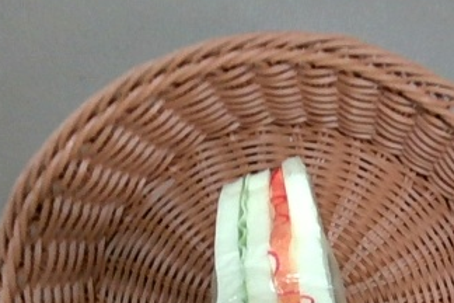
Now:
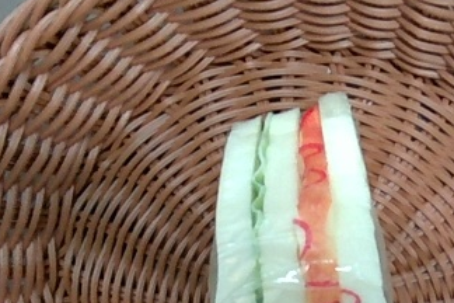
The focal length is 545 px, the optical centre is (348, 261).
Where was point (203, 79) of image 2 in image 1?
[199, 151]
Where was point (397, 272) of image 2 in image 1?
[352, 283]
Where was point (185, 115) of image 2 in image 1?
[187, 178]
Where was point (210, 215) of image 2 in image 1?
[210, 250]
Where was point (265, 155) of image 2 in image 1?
[246, 205]
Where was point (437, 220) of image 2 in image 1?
[379, 242]
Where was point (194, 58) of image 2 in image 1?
[191, 137]
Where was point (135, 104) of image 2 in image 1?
[149, 173]
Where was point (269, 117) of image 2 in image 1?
[248, 177]
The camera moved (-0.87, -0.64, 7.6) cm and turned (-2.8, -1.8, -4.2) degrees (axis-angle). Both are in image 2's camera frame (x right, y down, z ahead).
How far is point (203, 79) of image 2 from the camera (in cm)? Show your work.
Same point in image 1: (199, 151)
Lens distortion: small
Without the rotation = (199, 151) rotated by (2.8, 1.8, 4.2) degrees = (225, 114)
Shift in y = 114 - 79 = 35 px
Pixels from centre = 114 - 261 = -147 px
Depth = (focal length × move down - pixels from centre × move ahead) / shift = (545 × (-0.64) - (-147) × 7.6) / 35 = (-348.8 - (-1117.2)) / 35 = 768.4 / 35 = 22.0 cm
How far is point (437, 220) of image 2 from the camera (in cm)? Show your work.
Same point in image 1: (379, 242)
Lens distortion: small
Without the rotation = (379, 242) rotated by (2.8, 1.8, 4.2) degrees = (399, 218)
Shift in x = 399 - 437 = -38 px
Pixels from centre = 399 - 348 = 51 px
Depth = (focal length × move right - pixels from centre × move ahead) / shift = (545 × (-0.87) - 51 × 7.6) / (-38) = (-474.15 - 387.6) / (-38) = -861.75 / (-38) = 22.7 cm
